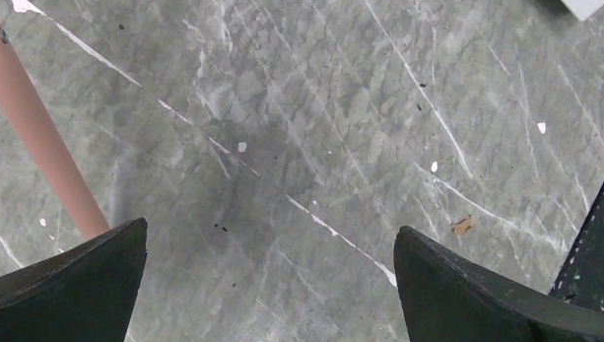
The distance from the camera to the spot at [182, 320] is 25.6 centimetres.
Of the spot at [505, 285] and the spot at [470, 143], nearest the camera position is the spot at [505, 285].
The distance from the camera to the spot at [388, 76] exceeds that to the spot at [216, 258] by 5.2 centimetres.
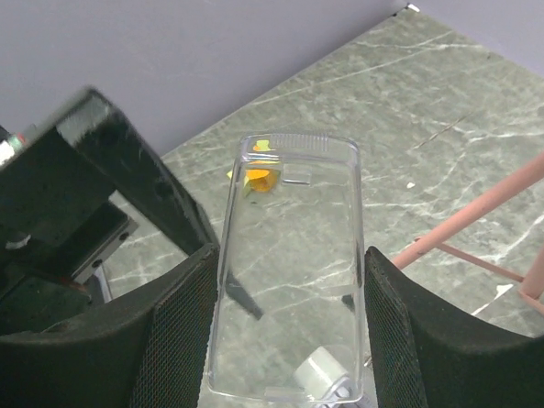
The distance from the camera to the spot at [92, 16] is 56.5 centimetres.
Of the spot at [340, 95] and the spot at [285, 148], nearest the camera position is the spot at [285, 148].
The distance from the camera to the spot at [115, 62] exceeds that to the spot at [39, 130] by 46.5 centimetres.
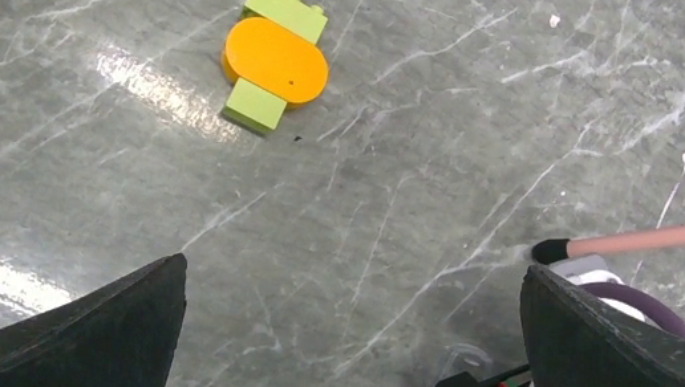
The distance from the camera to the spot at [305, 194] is 38.5 centimetres.
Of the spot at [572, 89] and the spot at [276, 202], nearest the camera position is the spot at [276, 202].
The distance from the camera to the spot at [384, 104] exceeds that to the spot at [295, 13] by 5.2 centimetres.
